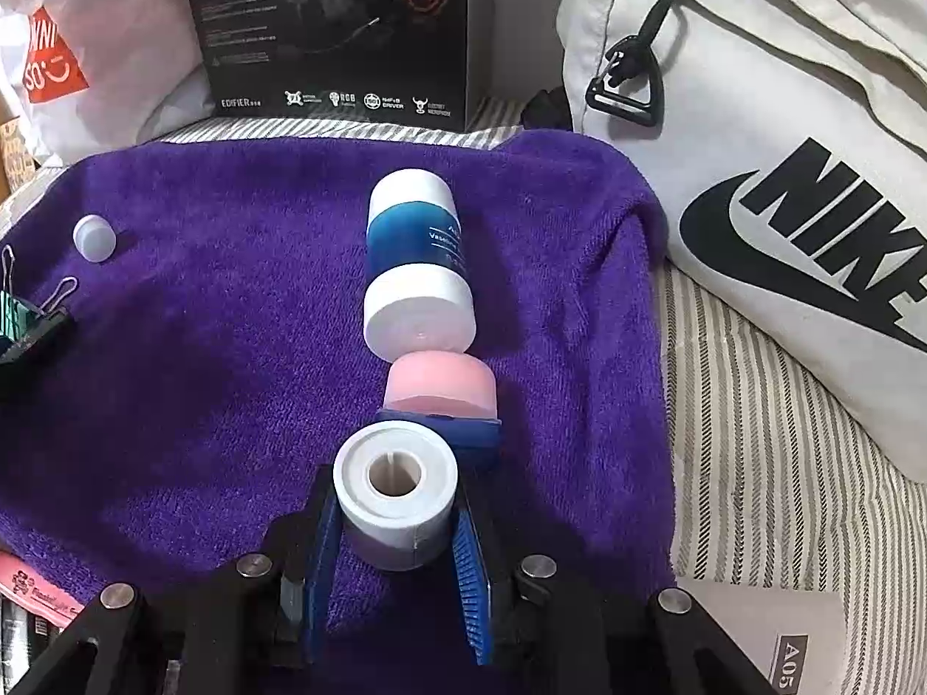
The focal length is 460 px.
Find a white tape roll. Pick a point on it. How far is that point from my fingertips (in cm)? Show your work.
Where the fingertips would meet: at (401, 489), depth: about 12.9 cm
White tape roll: at (394, 469), depth: about 11.1 cm
Forward = object depth - fingertip depth = 11.1 - 12.9 = -1.8 cm
Right of the fingertips: about -0.2 cm
Down from the fingertips: about -1.0 cm
Distance = sqrt(forward^2 + right^2 + down^2) = sqrt((-1.8)^2 + (-0.2)^2 + (-1.0)^2) = 2.1 cm
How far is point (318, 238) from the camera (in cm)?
20.1
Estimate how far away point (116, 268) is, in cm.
20.6
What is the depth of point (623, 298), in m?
0.140
